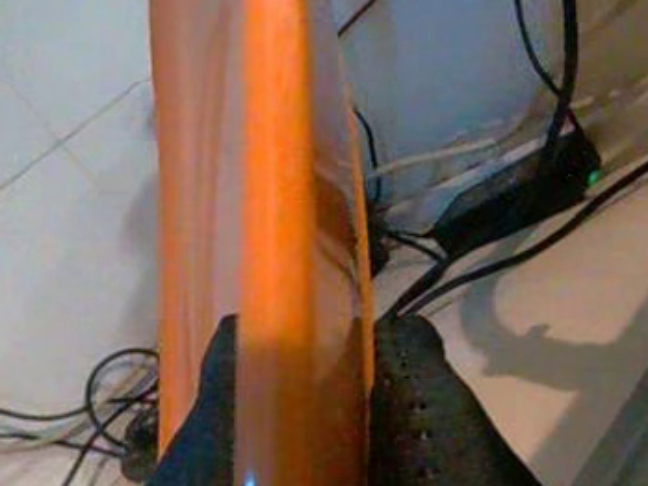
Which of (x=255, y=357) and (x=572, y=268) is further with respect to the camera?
(x=572, y=268)

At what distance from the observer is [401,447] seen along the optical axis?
0.232ft

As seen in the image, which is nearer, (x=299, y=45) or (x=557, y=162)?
(x=299, y=45)

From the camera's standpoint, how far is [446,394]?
0.077m

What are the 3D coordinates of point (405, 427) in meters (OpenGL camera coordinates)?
(0.008, -0.018, -0.073)

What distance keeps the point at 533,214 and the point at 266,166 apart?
0.504m

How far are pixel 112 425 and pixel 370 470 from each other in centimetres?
80.0

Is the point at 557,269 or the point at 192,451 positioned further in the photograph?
the point at 557,269

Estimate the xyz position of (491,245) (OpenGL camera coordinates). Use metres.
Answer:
(0.126, -0.003, -0.568)

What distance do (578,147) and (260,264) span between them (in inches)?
19.75

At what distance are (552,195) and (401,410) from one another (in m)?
0.485

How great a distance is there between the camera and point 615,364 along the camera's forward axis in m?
0.343

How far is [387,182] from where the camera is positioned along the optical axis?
0.726m

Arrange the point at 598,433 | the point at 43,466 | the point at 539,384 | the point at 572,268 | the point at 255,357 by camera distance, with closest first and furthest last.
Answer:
the point at 255,357
the point at 598,433
the point at 539,384
the point at 572,268
the point at 43,466

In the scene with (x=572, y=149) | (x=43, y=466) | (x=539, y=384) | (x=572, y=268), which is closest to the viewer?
(x=539, y=384)

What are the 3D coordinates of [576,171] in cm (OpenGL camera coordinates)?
(17.4, 4.9, -52.4)

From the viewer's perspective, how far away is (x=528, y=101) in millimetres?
548

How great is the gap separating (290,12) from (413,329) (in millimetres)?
41

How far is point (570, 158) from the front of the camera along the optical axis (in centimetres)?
52.5

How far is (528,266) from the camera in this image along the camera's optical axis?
49.6cm

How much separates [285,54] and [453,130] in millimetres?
569

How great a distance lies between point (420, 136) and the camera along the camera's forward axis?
0.653 metres

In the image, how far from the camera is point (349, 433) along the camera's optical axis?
0.226ft
